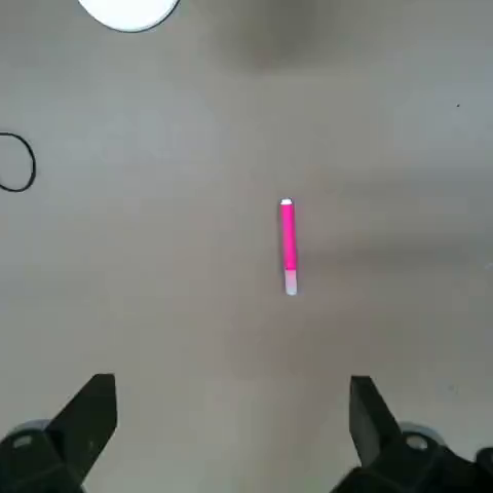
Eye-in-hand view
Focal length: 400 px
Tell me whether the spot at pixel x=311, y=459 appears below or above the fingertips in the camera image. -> Below
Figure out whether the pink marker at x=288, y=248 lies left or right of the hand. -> Right
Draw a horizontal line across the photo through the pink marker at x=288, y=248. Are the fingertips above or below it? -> Below
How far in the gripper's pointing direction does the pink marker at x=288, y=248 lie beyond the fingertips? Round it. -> 39 centimeters
